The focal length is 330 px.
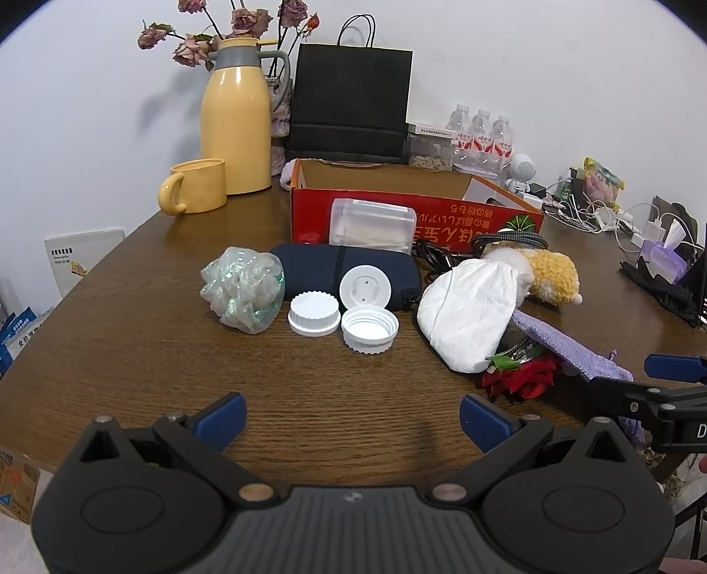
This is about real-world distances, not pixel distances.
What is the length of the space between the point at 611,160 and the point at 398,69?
0.792 metres

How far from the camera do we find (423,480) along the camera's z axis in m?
0.155

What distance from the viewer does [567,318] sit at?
0.297m

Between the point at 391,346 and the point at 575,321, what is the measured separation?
0.217 m

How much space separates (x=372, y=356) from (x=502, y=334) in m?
0.096

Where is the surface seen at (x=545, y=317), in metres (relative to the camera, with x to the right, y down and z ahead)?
(0.193, -0.001, 0.292)

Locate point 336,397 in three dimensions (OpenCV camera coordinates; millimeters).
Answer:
(-11, 48, 198)

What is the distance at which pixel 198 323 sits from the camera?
0.244 metres

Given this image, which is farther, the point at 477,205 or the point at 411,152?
the point at 411,152

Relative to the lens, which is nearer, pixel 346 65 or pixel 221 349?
pixel 221 349

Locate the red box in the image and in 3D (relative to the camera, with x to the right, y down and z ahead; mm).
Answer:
(311, 217), at (-46, -109, 340)

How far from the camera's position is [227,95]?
17.15 inches

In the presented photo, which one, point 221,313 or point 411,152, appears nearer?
point 221,313

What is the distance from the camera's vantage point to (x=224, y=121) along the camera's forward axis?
0.458m

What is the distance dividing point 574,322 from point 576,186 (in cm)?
75.2

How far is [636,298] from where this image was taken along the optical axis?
37.0 centimetres

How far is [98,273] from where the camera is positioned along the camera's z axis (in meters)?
0.299

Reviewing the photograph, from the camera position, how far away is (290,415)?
184mm

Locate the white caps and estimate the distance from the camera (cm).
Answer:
[314, 311], 24.2 cm
